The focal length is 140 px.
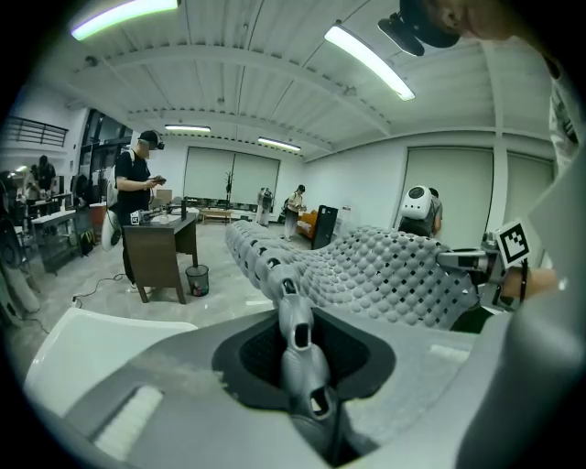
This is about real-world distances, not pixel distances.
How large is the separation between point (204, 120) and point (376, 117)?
11.238 ft

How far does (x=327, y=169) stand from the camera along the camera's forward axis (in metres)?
3.640

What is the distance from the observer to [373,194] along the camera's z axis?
2.421m

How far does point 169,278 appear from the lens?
34.69 inches

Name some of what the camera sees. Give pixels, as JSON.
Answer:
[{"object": "mat", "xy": [366, 266]}]

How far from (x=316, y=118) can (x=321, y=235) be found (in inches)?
92.95

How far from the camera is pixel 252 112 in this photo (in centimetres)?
221.3

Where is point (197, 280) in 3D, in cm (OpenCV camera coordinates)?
(-90.5, 41.3, 110.3)

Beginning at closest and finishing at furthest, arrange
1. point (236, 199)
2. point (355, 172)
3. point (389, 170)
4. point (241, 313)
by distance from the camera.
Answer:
point (241, 313)
point (389, 170)
point (355, 172)
point (236, 199)

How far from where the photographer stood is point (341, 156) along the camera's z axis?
10.339 ft

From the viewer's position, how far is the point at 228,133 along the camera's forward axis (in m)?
3.239

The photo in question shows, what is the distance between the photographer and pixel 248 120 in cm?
243.9

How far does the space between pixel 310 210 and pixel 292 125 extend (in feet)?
8.027

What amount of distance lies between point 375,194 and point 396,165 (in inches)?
25.89

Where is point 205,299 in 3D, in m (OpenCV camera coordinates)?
(-0.853, 0.601, 1.129)

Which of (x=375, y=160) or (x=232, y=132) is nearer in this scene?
(x=375, y=160)

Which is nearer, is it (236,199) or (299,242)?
(299,242)

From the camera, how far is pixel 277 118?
2421 millimetres
